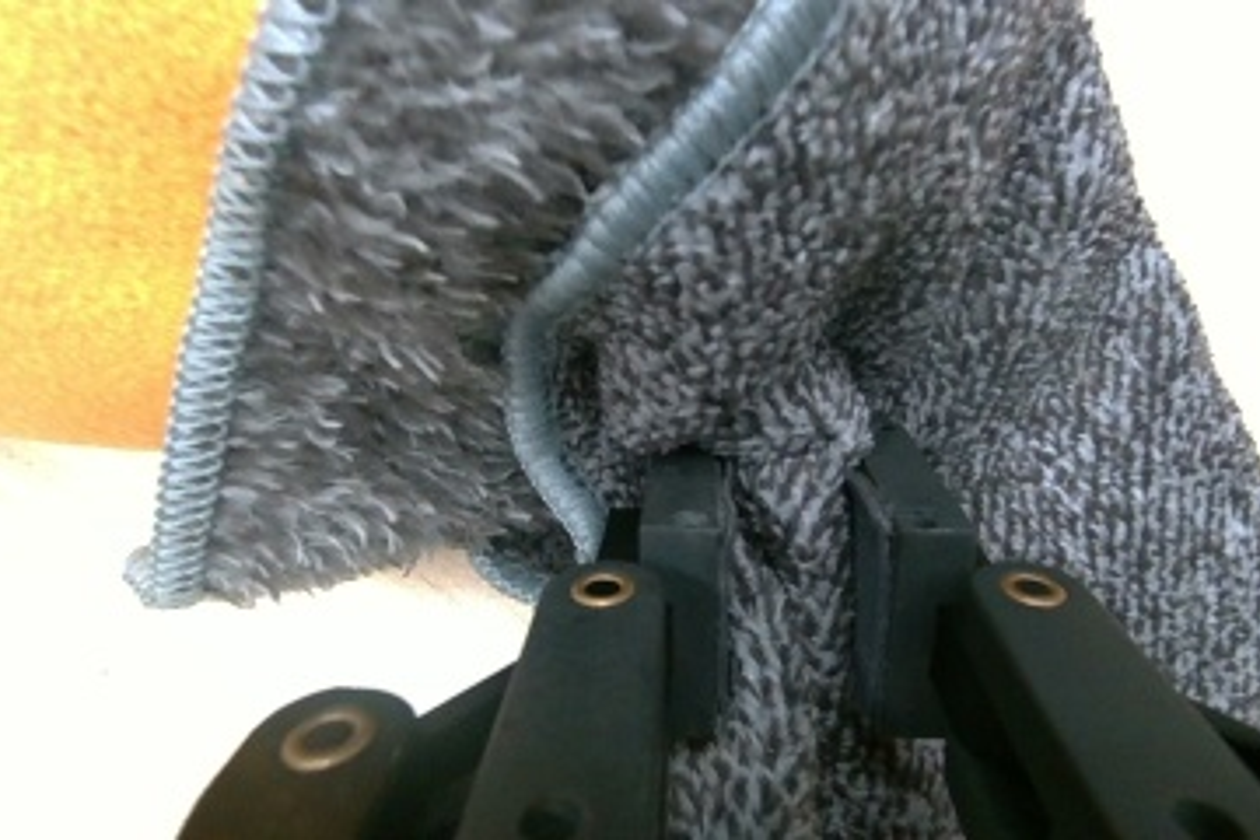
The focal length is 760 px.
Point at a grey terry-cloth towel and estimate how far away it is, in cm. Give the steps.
Location: (621, 229)
Edge pixels: (173, 418), (1237, 418)
Apparent size = 1237 - 173 = 1064 px
Physical size: about 12.7 cm
Depth = focal length * physical size / apparent size = 760 * 12.7 / 1064 = 9.1 cm
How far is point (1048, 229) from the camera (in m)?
0.091
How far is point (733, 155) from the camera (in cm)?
8.1
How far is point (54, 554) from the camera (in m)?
0.124
